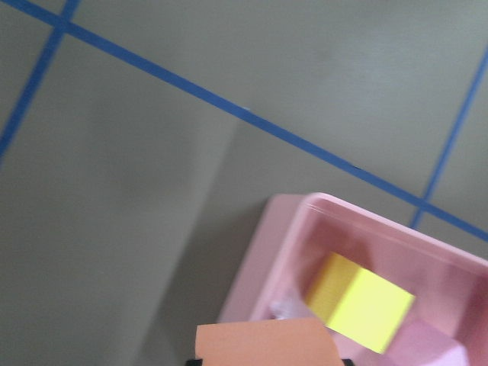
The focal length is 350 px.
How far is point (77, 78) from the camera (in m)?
0.30
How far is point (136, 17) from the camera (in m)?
0.30
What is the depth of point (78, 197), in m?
0.30
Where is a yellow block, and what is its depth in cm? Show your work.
Position in the image: (354, 301)
Edge pixels: (340, 333), (373, 273)
Apparent size = √((373 − 340)² + (333 − 273)²) = 68 px
True size ≈ 6.0 cm
Depth = focal length × true size / apparent size = 350 × 6.0 / 68 = 30.9 cm
